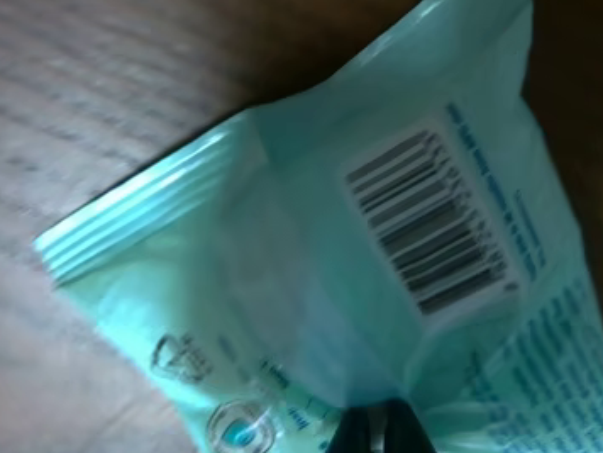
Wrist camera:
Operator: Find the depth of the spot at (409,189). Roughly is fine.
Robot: Around 4 inches.
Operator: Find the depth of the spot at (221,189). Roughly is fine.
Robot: Around 4 inches.
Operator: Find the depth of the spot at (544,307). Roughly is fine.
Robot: Around 4 inches.
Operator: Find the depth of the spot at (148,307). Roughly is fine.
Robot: Around 4 inches.
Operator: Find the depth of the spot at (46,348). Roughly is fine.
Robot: Around 4 inches.
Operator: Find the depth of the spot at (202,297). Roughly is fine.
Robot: Around 4 inches.
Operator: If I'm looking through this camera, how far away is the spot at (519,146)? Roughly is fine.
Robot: Around 3 inches.
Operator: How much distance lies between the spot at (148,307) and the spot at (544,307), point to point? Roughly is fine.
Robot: Around 3 inches.
